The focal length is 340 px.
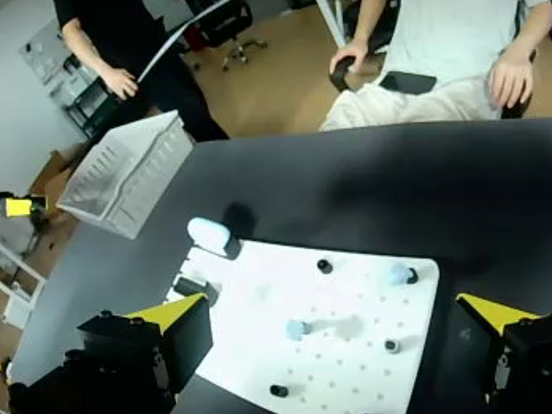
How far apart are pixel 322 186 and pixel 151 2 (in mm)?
5048

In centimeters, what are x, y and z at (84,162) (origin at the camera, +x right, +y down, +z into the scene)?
(-47.9, -9.8, 73.0)

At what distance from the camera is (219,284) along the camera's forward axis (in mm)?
365

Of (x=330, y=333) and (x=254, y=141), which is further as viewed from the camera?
(x=254, y=141)

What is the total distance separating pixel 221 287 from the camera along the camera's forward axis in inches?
14.18

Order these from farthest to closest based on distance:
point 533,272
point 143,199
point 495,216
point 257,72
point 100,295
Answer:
point 257,72, point 143,199, point 100,295, point 495,216, point 533,272

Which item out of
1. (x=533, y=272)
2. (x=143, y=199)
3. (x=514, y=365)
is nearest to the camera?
(x=514, y=365)

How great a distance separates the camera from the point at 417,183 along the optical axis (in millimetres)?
318

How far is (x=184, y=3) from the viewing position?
3.99 metres

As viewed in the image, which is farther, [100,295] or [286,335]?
[100,295]

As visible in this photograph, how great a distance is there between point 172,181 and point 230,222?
0.21m

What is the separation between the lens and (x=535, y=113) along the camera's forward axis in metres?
1.07

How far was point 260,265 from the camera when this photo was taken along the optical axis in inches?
13.85

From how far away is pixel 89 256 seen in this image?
59.9 centimetres

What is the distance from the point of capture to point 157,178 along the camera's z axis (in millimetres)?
573

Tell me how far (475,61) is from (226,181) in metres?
0.70

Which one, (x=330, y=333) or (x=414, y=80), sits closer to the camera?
(x=330, y=333)

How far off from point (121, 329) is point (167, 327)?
13mm

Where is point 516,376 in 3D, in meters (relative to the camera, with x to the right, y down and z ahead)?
(0.053, 0.042, 0.056)

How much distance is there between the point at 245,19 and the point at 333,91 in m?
1.58

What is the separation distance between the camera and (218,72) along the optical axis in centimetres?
322.9

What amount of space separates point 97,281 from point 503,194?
60.8cm

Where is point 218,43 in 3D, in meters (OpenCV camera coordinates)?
(-0.631, -1.581, 3.017)
